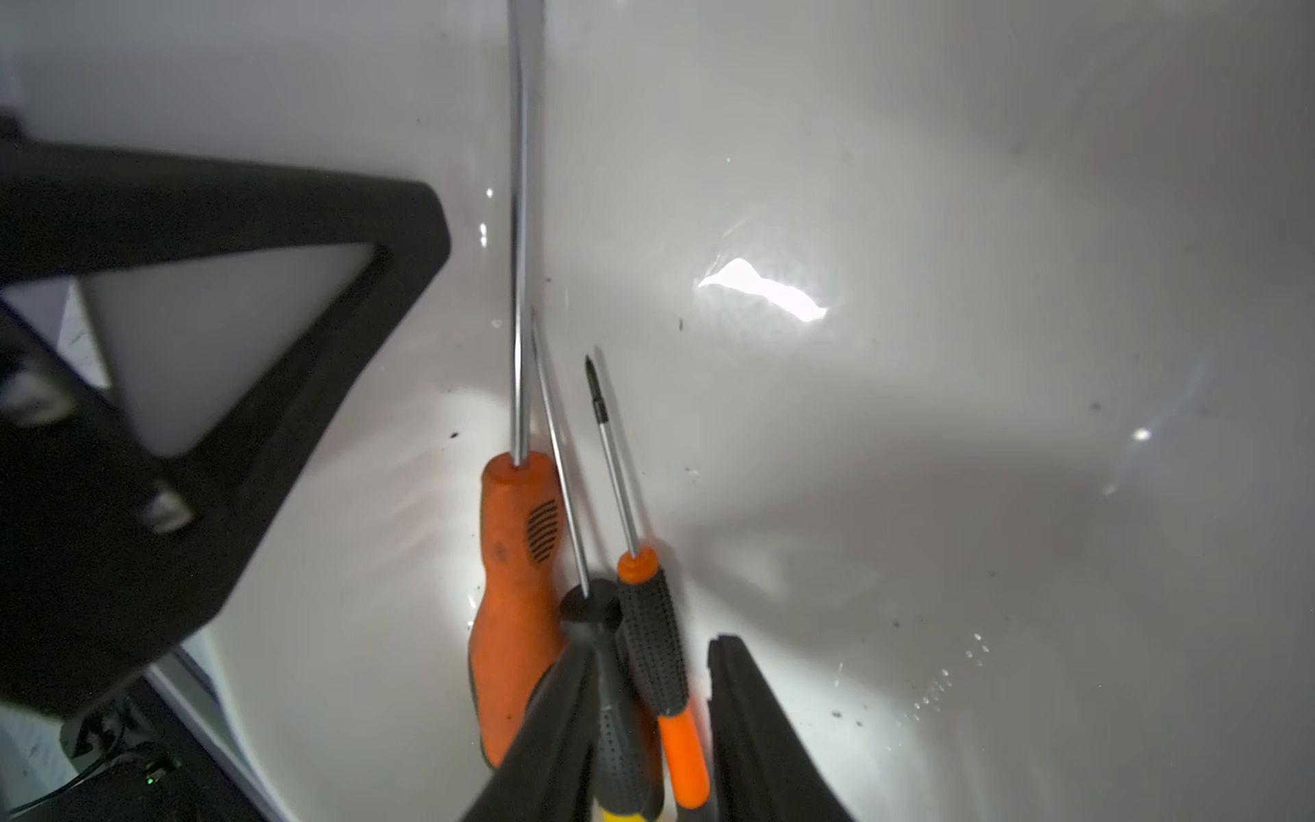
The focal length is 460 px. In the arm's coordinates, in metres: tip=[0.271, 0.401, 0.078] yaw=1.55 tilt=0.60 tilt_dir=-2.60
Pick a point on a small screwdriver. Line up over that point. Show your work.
Small screwdriver: at (664, 675)
Going straight down, the gripper lands at: (693, 608)
Offset right in the image ≈ -0.007 m
Offset up in the image ≈ -0.016 m
Image right, in the arm's axes = (cos(yaw), sin(yaw)) = (cos(1.55), sin(1.55)) = (0.021, 1.000)
Image up, in the arm's axes = (-sin(yaw), cos(yaw)) = (-1.000, 0.021)
Move = offset right * image right + offset up * image up = -0.007 * (0.021, 1.000) + (-0.016) * (-1.000, 0.021) = (0.016, -0.007) m
Target = tip + move = (0.271, 0.401) + (0.016, -0.007) = (0.287, 0.394) m
Distance to move = sqrt(0.016^2 + (-0.007)^2) = 0.017 m
Lined up to begin with (within 0.02 m)? 0.017 < 0.02, so yes
